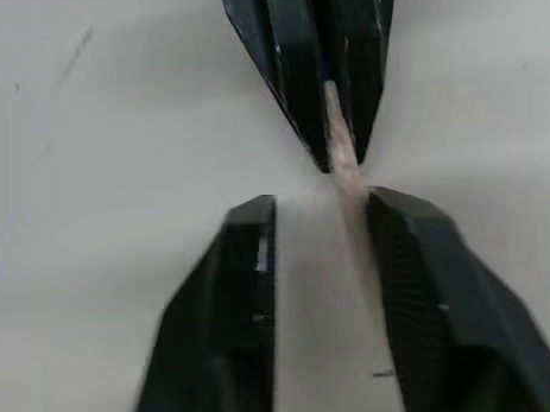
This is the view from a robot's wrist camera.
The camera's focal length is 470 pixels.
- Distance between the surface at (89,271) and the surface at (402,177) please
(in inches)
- about 3.1 inches
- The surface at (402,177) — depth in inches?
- about 4.4 inches
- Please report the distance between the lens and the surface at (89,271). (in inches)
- about 4.4 inches
